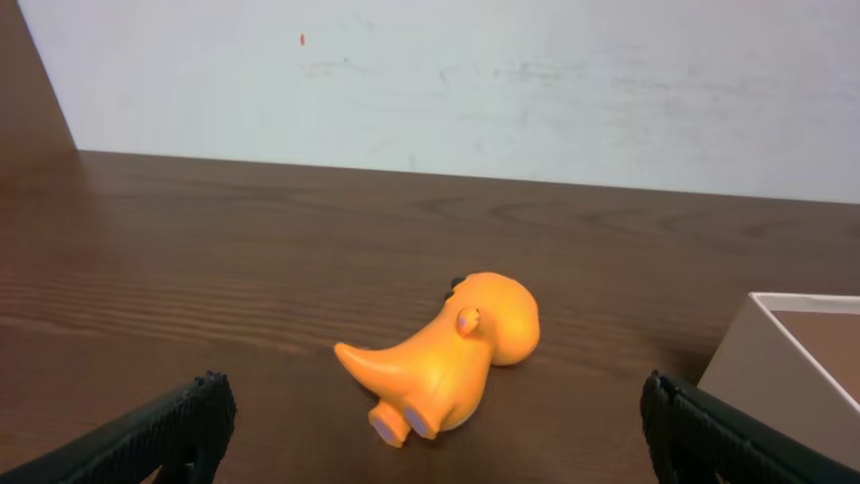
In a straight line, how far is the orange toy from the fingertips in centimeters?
approximately 14.6 cm
